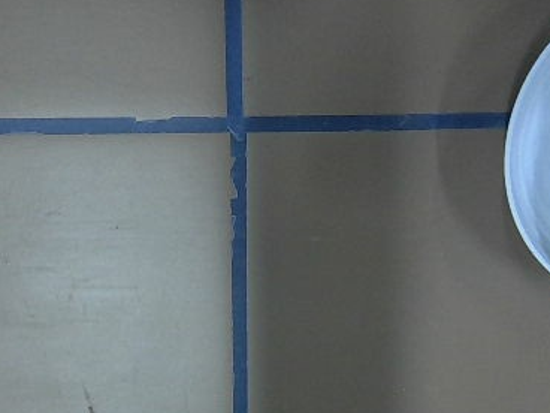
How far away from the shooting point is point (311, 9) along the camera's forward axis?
42.9 centimetres

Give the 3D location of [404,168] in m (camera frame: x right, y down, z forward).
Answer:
(0.082, -0.024, 0.450)

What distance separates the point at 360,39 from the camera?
0.434 m

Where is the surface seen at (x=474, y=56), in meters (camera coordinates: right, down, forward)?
(0.122, -0.092, 0.441)

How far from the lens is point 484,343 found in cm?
47.5

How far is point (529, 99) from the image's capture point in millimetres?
430

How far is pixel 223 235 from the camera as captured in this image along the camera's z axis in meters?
0.450

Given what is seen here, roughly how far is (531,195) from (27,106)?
1.050 feet

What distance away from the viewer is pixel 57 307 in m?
0.452

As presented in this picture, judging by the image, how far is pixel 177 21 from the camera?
0.425 meters

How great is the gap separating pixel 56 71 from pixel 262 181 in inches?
5.67

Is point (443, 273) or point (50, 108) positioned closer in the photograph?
point (50, 108)

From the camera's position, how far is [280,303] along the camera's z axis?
46.1 centimetres

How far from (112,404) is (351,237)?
0.200 m

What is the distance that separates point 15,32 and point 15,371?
0.727 feet

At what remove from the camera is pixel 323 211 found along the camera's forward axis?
0.452 metres

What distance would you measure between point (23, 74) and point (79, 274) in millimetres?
131

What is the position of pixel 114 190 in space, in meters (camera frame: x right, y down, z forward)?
(-0.103, -0.010, 0.441)

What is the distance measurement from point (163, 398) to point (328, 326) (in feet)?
0.406

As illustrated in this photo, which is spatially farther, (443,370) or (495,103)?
(443,370)
